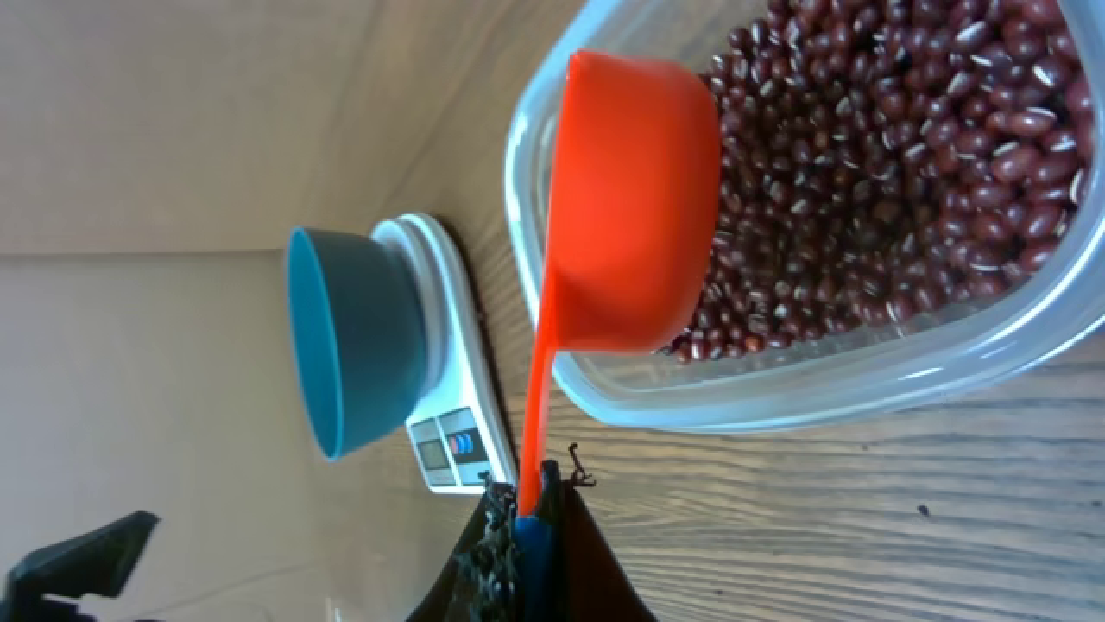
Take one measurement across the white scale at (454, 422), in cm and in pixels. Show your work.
Real size: about 21.0 cm
Edges: (402, 217), (472, 493)
Apparent size = sqrt((472 - 402)^2 + (493 - 217)^2) = 285 px
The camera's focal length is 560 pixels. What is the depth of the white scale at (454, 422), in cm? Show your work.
Depth = focal length * real size / apparent size = 560 * 21.0 / 285 = 41.3 cm
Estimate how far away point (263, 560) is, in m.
1.026
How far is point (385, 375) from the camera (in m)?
0.352
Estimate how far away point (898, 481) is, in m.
0.171
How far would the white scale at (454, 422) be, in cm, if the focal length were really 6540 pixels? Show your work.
Depth = focal length * real size / apparent size = 6540 * 21.0 / 285 = 481.9 cm
